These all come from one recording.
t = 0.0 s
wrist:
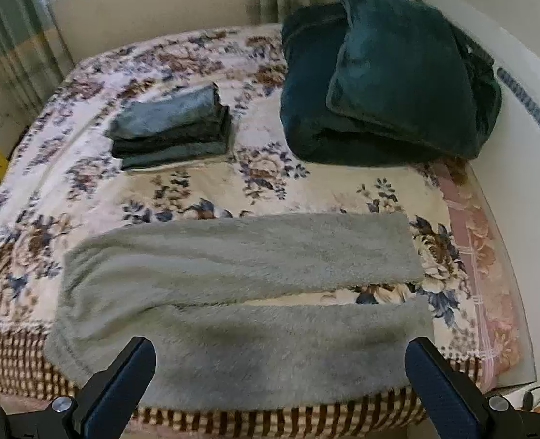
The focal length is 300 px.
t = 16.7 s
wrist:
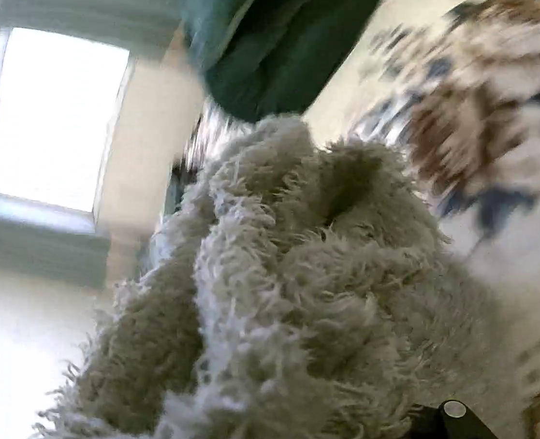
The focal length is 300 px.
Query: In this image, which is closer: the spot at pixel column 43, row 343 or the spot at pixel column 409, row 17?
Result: spot at pixel column 409, row 17
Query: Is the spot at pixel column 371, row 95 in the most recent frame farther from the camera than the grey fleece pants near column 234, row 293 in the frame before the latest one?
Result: no
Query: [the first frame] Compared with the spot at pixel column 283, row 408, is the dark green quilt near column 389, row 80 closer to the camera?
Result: no
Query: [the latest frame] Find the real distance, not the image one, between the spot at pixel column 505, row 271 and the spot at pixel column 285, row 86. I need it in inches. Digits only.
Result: 19.1
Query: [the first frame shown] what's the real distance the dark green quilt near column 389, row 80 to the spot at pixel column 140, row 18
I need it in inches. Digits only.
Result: 66.2
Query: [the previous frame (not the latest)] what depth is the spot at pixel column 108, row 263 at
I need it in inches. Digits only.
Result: 26.2
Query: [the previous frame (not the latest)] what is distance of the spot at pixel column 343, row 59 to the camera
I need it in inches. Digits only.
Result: 26.8
